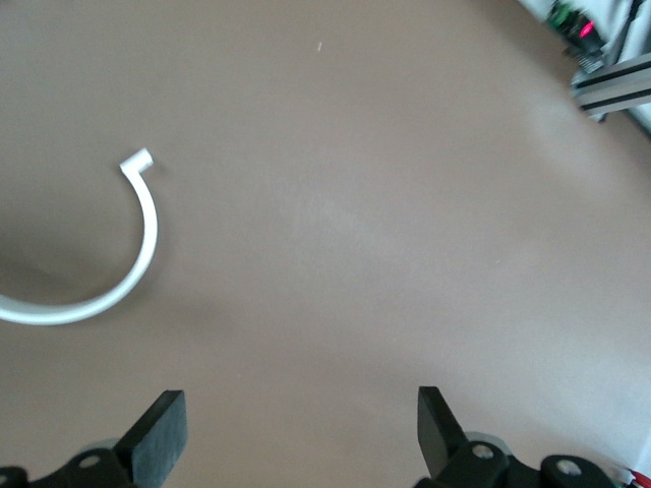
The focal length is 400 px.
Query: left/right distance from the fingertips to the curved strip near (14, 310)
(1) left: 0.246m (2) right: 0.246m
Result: 1
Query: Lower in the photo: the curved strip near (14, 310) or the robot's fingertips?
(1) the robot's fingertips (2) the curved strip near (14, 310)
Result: 1
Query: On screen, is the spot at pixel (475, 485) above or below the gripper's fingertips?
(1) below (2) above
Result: 1
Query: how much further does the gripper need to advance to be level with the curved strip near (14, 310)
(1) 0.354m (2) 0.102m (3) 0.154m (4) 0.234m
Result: 3
